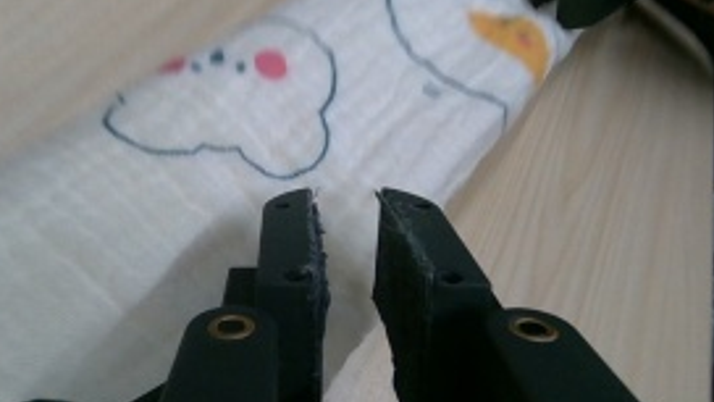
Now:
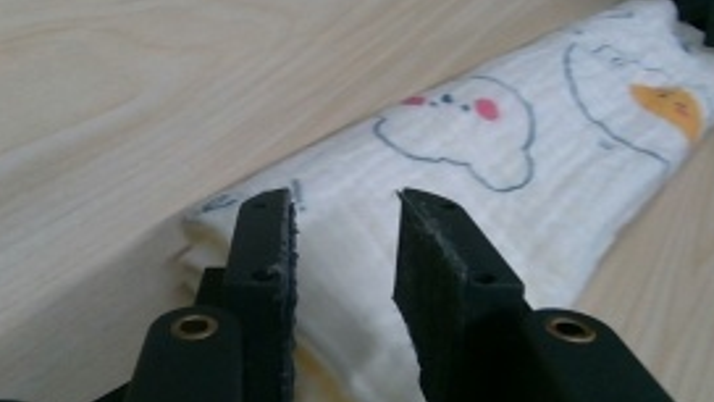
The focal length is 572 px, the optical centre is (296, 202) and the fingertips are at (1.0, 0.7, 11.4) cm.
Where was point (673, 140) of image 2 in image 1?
[514, 77]
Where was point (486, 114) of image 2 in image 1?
[270, 72]
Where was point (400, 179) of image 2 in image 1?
[131, 186]
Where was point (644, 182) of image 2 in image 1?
[476, 136]
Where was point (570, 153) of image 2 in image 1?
[384, 110]
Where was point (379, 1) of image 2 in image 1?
out of view
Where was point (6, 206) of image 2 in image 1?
out of view
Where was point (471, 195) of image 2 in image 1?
[242, 191]
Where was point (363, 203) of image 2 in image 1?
[64, 224]
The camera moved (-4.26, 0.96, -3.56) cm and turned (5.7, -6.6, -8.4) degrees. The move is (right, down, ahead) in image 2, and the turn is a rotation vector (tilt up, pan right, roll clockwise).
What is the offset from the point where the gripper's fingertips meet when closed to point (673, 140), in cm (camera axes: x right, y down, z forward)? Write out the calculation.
Same point in image 1: (514, 77)
Lens distortion: small
Without the rotation = (514, 77) rotated by (-5.7, 6.6, 8.4) degrees = (602, 169)
Shift in x = 602 - 673 = -71 px
Pixels from centre = 602 - 296 = 306 px
Depth = (focal length × move right - pixels from centre × move ahead) / shift = (572 × (-4.26) - 306 × (-3.56)) / (-71) = (-2436.72 - (-1089.36)) / (-71) = -1347.36 / (-71) = 19.0 cm
Right of the camera = (x - centre x) × depth / focal length = (673 - 296) × 19.0 / 572 = 12.5 cm
Down from the camera = (y - centre y) × depth / focal length = (140 - 202) × 19.0 / 572 = -2.1 cm
From the fingertips = (right, down, depth) - fingertips = (12.5, -2.1, 19.0) - (1.0, 0.7, 11.4) = (11.5, -2.8, 7.6) cm
Between the fingers? no
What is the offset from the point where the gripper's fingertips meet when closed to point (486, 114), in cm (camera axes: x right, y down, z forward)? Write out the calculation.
Same point in image 1: (270, 72)
Lens distortion: small
Without the rotation = (270, 72) rotated by (-5.7, 6.6, 8.4) degrees = (351, 133)
Shift in x = 351 - 486 = -135 px
Pixels from centre = 351 - 296 = 55 px
Depth = (focal length × move right - pixels from centre × move ahead) / shift = (572 × (-4.26) - 55 × (-3.56)) / (-135) = (-2436.72 - (-195.8)) / (-135) = -2240.92 / (-135) = 16.6 cm
Right of the camera = (x - centre x) × depth / focal length = (486 - 296) × 16.6 / 572 = 5.5 cm
Down from the camera = (y - centre y) × depth / focal length = (114 - 202) × 16.6 / 572 = -2.6 cm
From the fingertips = (right, down, depth) - fingertips = (5.5, -2.6, 16.6) - (1.0, 0.7, 11.4) = (4.5, -3.3, 5.2) cm
Between the fingers? no
